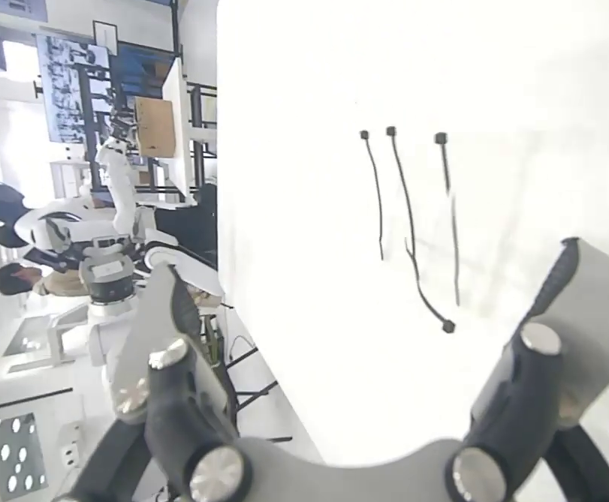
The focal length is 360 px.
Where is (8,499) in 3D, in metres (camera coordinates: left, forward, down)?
(3.780, 5.101, 3.249)

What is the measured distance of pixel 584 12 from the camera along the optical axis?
0.119 m

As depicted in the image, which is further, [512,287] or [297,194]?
[297,194]

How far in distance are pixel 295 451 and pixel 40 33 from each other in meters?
5.506

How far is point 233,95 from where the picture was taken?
0.609m

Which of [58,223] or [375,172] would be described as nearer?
[375,172]

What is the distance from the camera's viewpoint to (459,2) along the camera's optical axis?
17.2 cm

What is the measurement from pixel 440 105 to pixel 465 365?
0.511 feet

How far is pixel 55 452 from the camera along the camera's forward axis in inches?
206.30

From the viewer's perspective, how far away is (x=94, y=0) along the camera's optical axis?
4.660m

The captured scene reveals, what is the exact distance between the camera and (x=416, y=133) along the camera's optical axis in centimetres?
21.1

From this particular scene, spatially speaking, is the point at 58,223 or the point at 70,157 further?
the point at 70,157

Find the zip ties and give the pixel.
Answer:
[408, 199]

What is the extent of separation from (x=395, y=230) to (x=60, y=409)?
249.63 inches

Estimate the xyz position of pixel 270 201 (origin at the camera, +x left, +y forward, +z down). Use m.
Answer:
(0.038, 0.474, -0.068)

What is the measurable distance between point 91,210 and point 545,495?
6.910 feet

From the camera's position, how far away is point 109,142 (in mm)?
1654

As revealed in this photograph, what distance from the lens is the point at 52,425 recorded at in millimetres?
5185
